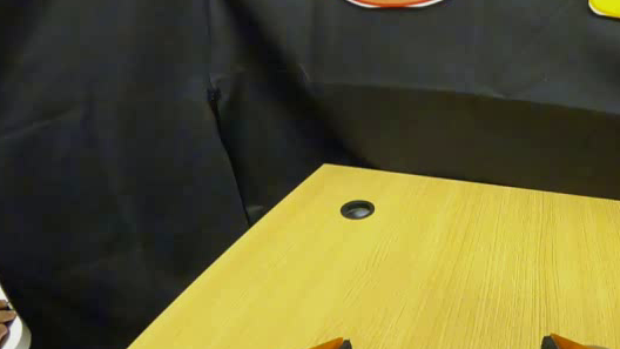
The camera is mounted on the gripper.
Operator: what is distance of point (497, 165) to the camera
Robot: about 0.533 m
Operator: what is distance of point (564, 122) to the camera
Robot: about 0.444 m
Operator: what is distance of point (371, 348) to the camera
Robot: about 0.311 m
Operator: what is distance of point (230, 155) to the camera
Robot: about 0.781 m
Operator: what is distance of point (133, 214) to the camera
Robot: about 0.667 m
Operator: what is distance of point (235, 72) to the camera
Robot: about 0.694 m
